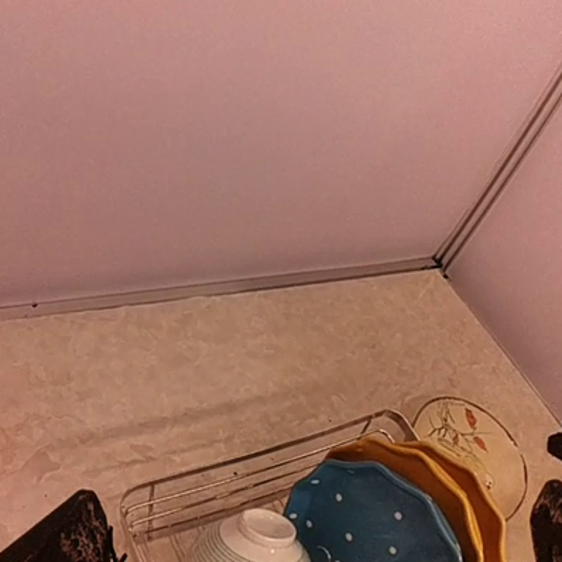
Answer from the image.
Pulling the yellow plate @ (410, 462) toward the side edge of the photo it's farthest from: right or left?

Left

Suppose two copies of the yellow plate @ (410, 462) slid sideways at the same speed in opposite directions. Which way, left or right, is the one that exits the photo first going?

Right

